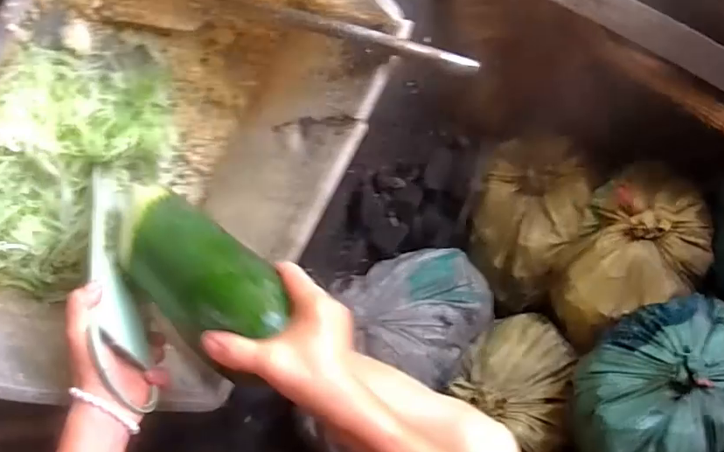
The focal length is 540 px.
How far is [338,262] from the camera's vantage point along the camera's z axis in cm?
93.5

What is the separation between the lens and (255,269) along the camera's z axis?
424mm

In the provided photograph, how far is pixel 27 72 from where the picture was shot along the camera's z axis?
40.9 centimetres

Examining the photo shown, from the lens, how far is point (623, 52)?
2.655 feet

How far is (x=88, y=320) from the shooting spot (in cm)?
37.6

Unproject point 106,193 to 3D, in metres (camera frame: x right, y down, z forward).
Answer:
(-0.262, -0.026, 0.509)

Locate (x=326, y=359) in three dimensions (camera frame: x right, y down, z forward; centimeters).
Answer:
(-2.6, 9.7, 38.0)

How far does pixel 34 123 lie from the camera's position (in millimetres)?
423

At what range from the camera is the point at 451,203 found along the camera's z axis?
103.2 cm

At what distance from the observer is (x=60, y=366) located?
0.447 metres

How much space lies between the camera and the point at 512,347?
0.901m

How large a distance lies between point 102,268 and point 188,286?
0.089 m

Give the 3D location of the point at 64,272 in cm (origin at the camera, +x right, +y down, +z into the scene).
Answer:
(-32.7, 6.2, 52.7)

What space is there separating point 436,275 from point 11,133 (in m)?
0.670
